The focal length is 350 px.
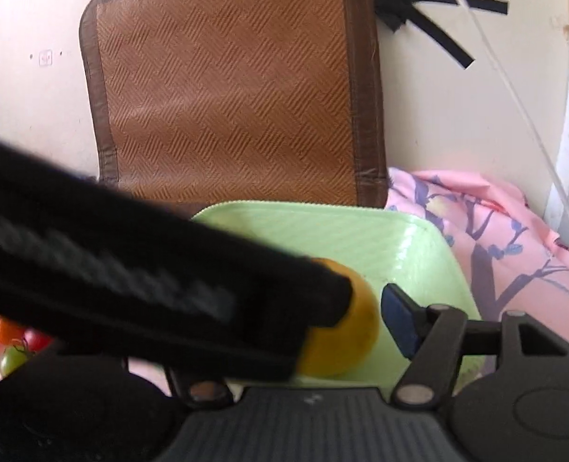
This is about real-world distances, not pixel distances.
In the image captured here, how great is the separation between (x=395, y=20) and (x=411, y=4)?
0.097 feet

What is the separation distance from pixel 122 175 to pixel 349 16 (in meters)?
0.353

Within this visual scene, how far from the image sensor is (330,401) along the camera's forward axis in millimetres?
56

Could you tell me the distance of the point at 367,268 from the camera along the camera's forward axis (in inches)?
10.16

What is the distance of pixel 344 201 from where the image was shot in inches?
14.66

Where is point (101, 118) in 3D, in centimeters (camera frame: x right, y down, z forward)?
(-25.6, -15.0, 42.4)

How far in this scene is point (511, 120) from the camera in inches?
13.78

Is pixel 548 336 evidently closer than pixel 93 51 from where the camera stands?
Yes

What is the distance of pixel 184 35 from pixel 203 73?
0.180ft

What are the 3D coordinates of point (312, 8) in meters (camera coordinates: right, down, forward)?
(0.026, -0.236, 0.319)

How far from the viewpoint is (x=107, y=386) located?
5.7 cm

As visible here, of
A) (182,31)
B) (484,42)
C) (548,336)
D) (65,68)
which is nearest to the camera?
(548,336)

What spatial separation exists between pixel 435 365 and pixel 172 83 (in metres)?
0.416

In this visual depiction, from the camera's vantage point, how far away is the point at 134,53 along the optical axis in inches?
14.79

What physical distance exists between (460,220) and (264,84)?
0.260 m

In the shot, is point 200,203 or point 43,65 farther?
point 43,65

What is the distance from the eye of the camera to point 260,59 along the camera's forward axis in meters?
0.353

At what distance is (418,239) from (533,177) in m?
0.281

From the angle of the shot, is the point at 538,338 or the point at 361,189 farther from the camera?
the point at 361,189

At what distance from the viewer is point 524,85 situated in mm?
328

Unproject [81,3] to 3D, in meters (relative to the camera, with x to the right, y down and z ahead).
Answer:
(-0.299, -0.315, 0.361)

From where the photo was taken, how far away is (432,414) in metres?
0.050

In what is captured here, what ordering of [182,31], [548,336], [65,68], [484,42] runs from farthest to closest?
1. [65,68]
2. [182,31]
3. [484,42]
4. [548,336]
